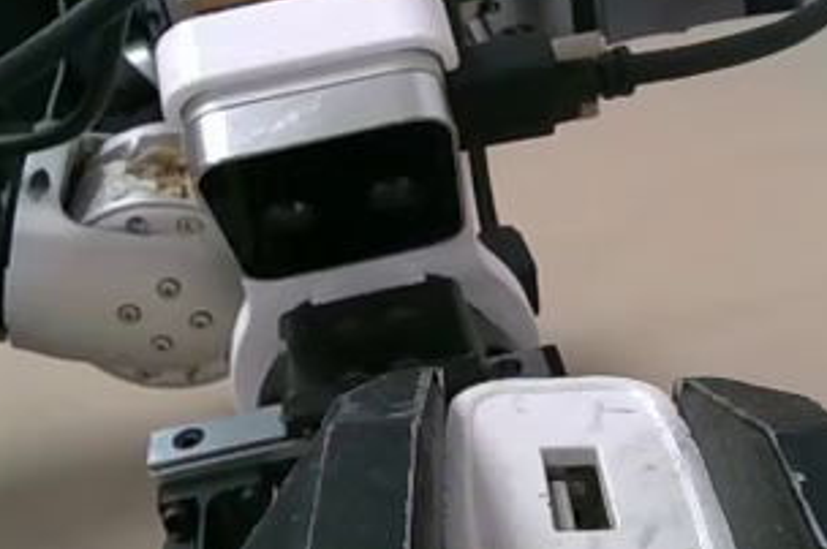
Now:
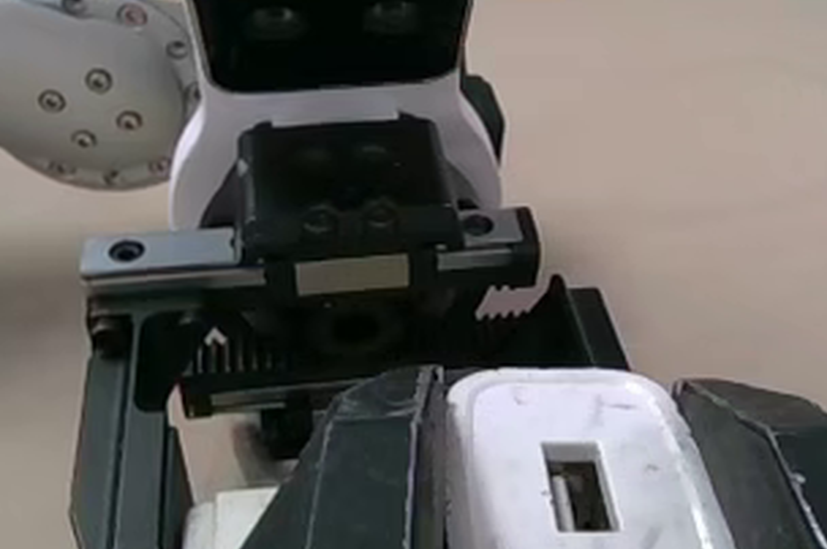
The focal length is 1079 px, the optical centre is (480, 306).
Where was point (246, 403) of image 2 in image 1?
out of view
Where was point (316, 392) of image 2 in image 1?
out of view
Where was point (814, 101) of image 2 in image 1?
out of view
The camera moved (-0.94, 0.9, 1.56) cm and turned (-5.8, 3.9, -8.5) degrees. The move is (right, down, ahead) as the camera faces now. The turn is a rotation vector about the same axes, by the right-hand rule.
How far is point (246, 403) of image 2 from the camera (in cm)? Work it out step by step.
In image 1: out of view, so can't triangulate
Estimated depth ≈ 18.0 cm
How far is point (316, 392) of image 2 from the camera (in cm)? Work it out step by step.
In image 1: out of view, so can't triangulate
Estimated depth ≈ 18.2 cm
